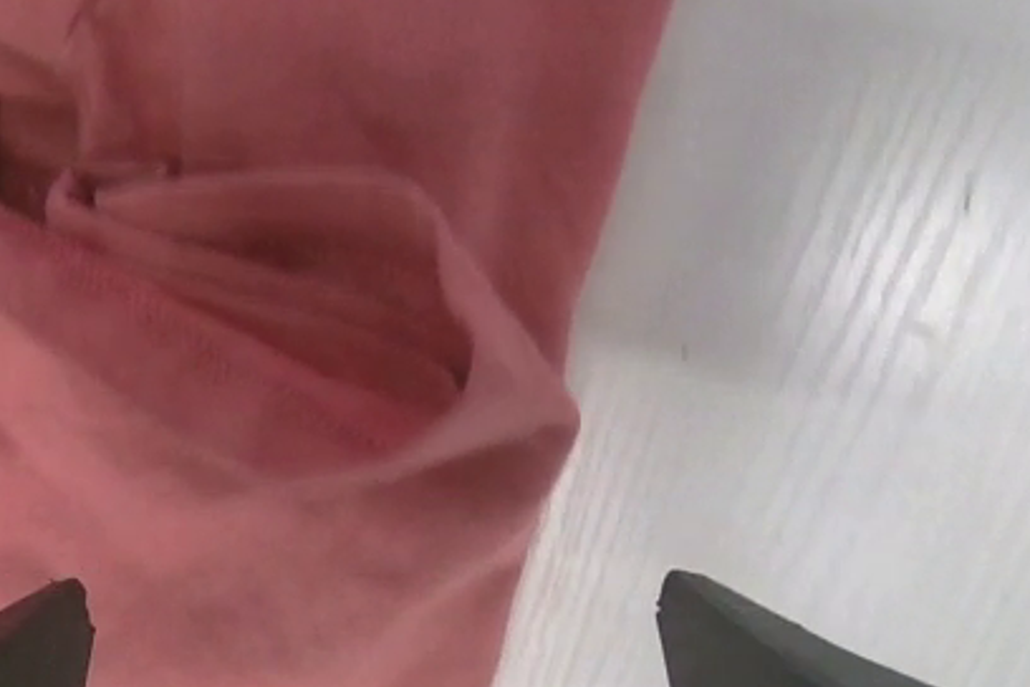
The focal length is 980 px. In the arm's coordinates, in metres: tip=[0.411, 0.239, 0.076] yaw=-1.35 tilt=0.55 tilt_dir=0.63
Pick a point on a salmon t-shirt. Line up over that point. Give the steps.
Salmon t-shirt: at (117, 231)
Where the gripper would land: (447, 461)
Gap right in the image ≈ -0.061 m
Gap up in the image ≈ 0.047 m
Image right, in the arm's axes = (cos(yaw), sin(yaw)) = (cos(-1.35), sin(-1.35)) = (0.219, -0.976)
Image up, in the arm's axes = (-sin(yaw), cos(yaw)) = (0.976, 0.219)
Move = gap right · image right + gap up · image up = -0.061 · (0.219, -0.976) + 0.047 · (0.976, 0.219) = (0.033, 0.070) m
Target = tip + move = (0.411, 0.239) + (0.033, 0.070) = (0.444, 0.309) m
Distance to move = √(0.033² + 0.070²) = 0.077 m
Lined up already (within 0.02 m)? 0.077 ≥ 0.02, so no
